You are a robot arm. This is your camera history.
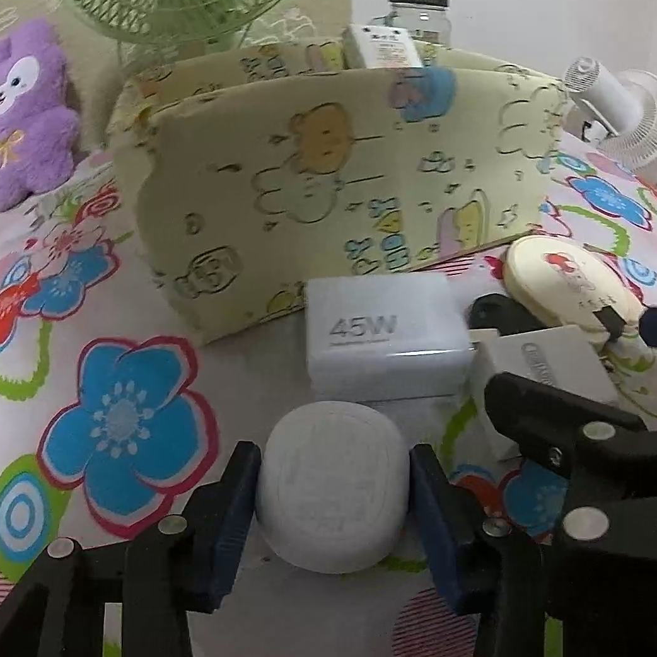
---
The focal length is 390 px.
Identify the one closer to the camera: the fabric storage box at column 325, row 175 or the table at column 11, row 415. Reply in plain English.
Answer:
The fabric storage box, I think.
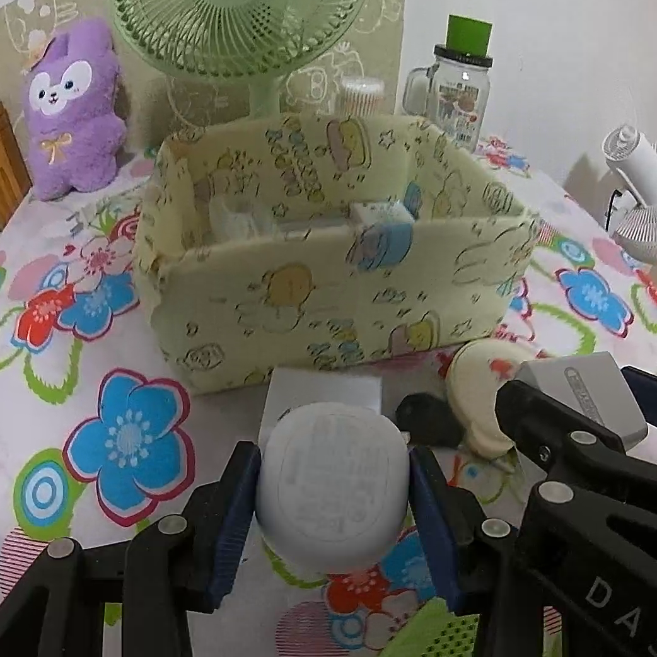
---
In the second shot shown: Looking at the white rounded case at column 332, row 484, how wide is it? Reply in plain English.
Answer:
Somewhere near 4.3 cm.
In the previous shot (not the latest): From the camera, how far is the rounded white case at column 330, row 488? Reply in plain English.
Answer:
The camera is 10.2 cm from the rounded white case at column 330, row 488.
